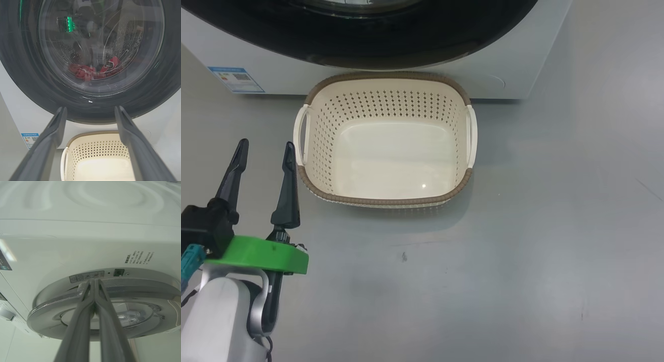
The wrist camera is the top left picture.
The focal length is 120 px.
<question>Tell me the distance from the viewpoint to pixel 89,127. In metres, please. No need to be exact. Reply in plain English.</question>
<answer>Pixel 89,127 has a depth from the camera of 0.42 m.</answer>
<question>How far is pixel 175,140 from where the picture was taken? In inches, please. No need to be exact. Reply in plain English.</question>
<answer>The distance from the camera to pixel 175,140 is 23 in.</answer>
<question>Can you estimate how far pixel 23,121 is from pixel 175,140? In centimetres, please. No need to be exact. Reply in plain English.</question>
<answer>Pixel 175,140 and pixel 23,121 are 67 cm apart.</answer>
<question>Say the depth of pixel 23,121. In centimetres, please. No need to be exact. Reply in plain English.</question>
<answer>The camera sees pixel 23,121 at a depth of 40 cm.</answer>
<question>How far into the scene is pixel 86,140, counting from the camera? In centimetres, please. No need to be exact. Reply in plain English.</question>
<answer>The camera is separated from pixel 86,140 by 43 cm.</answer>
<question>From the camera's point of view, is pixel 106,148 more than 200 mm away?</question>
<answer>Yes</answer>
